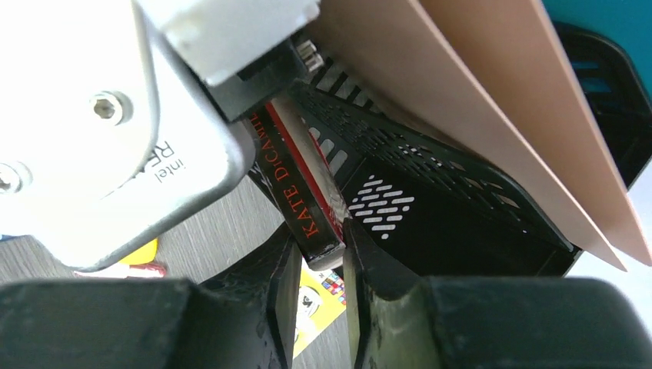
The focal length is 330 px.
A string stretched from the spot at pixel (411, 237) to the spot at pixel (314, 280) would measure 0.178 m.
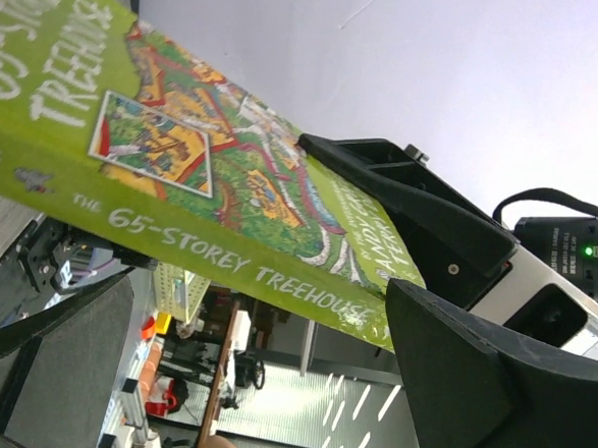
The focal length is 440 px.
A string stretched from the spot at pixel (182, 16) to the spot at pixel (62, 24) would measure 0.582 m.
